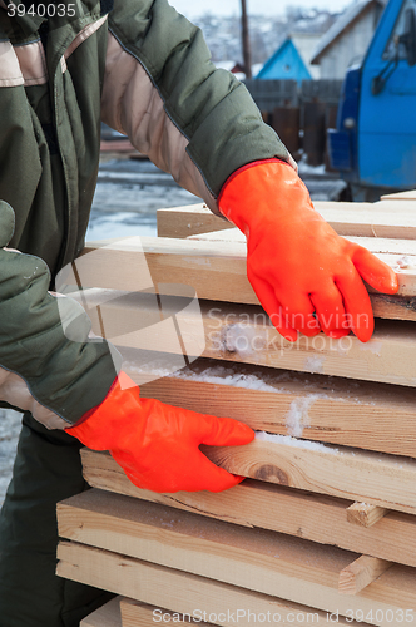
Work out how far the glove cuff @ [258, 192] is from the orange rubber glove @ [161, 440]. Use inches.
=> approximately 13.0 in
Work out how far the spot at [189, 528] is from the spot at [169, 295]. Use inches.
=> approximately 12.2 in
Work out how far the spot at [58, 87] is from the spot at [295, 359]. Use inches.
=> approximately 18.1 in
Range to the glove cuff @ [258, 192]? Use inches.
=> approximately 47.6 in
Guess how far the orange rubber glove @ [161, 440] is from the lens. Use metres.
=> approximately 1.188 m
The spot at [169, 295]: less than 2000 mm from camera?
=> yes
